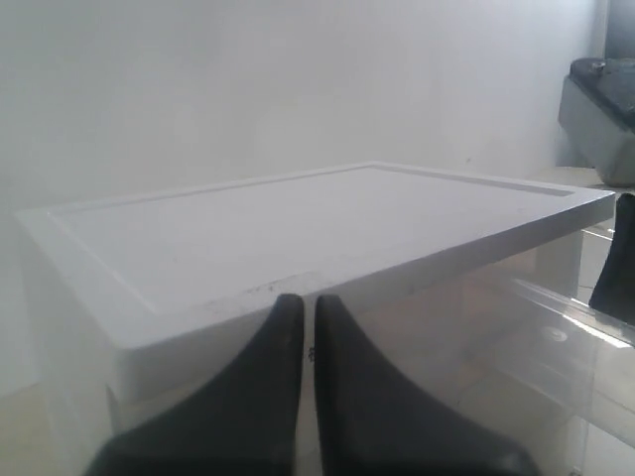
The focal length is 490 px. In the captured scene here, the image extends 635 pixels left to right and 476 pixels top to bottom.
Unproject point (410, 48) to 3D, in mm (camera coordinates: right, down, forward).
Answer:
(178, -316, 923)

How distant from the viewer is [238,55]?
64.1cm

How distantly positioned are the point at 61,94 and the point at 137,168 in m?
0.110

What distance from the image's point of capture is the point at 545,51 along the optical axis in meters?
1.423

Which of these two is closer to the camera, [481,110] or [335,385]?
[335,385]

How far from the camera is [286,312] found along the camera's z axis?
4.02 inches

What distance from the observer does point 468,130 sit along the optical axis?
115.7 centimetres

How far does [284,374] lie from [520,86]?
1431 mm

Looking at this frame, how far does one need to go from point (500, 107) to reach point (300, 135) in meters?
0.739

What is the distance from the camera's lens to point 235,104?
2.139 feet

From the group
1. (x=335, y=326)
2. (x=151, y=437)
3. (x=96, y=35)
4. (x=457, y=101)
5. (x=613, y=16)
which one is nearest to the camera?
(x=151, y=437)

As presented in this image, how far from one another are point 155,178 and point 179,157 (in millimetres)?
41

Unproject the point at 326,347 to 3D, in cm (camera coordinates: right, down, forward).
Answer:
(0.2, 2.4, 8.9)

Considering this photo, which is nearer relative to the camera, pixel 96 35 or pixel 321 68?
pixel 96 35

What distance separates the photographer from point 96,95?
52.2 cm

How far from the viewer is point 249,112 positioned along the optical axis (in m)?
0.671

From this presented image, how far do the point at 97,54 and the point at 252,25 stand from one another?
0.214 m

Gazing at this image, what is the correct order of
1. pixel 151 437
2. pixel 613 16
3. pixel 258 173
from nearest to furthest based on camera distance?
pixel 151 437
pixel 258 173
pixel 613 16

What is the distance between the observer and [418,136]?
99.8 centimetres

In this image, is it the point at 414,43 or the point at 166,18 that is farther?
the point at 414,43

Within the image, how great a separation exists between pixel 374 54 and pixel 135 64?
44.2 cm

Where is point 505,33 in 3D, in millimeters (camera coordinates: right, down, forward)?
(470, -452, 1218)

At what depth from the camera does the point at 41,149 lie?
1.623 feet
